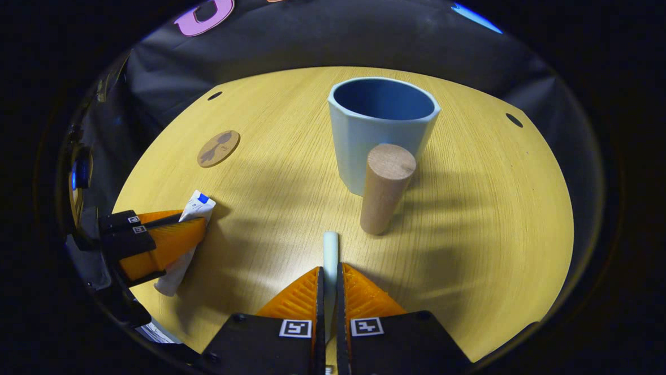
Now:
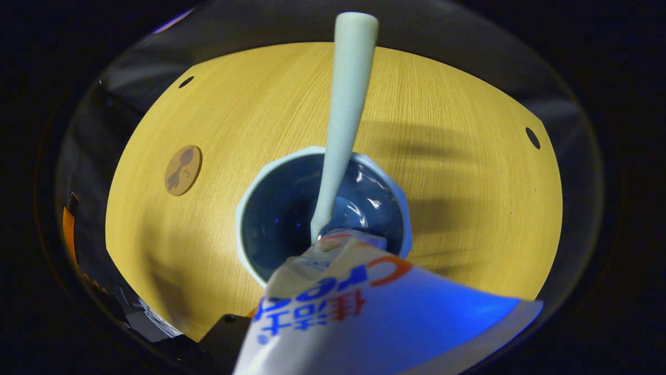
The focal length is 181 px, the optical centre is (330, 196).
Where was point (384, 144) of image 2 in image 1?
hidden
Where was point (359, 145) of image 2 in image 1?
hidden
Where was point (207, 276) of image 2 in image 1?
[225, 234]
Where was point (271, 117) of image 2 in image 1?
[303, 109]
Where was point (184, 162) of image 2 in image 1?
[221, 141]
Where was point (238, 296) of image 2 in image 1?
[258, 251]
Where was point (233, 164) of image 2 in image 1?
[272, 137]
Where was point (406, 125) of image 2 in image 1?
hidden
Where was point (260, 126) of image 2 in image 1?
[294, 114]
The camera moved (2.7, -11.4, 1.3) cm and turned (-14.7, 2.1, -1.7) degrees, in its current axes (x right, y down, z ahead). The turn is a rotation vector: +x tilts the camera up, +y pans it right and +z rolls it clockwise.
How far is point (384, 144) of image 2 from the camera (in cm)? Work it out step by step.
Same point in image 1: hidden, so can't triangulate
Estimated depth: about 18.1 cm
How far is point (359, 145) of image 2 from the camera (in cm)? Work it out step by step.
Same point in image 1: hidden, so can't triangulate
Estimated depth: about 18.4 cm
